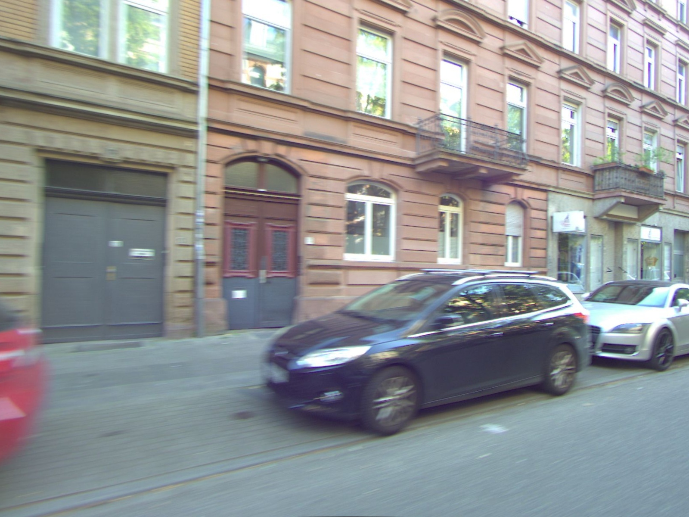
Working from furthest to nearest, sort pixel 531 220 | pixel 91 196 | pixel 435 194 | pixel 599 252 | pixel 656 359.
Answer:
pixel 599 252 > pixel 531 220 > pixel 435 194 > pixel 91 196 > pixel 656 359

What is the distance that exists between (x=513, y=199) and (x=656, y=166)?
30.6 ft

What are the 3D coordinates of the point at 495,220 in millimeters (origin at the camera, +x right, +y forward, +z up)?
(4540, 12724, 1091)

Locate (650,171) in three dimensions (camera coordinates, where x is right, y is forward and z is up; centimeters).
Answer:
(1145, 1568, 314)

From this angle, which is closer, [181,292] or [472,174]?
[181,292]

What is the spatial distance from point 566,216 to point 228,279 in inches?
415

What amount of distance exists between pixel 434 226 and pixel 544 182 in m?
4.88

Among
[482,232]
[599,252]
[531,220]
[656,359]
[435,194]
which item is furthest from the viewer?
[599,252]

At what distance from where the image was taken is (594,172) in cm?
1504

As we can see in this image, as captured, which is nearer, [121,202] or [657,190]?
[121,202]

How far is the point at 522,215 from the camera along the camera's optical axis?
1356 centimetres

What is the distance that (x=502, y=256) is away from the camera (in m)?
13.4

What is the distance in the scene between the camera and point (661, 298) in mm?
7244

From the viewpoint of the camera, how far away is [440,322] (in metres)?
4.32

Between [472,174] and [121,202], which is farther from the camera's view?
[472,174]

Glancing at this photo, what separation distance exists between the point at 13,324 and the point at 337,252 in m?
7.13

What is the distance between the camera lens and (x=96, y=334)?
7701mm

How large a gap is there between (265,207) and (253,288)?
68.5 inches

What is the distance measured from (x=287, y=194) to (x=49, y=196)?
4.38 meters

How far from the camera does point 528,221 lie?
13496 mm

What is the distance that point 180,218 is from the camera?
8.09 m

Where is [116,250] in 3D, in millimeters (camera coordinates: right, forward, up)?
(-4184, 7859, 141)

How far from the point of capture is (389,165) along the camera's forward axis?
10789 mm
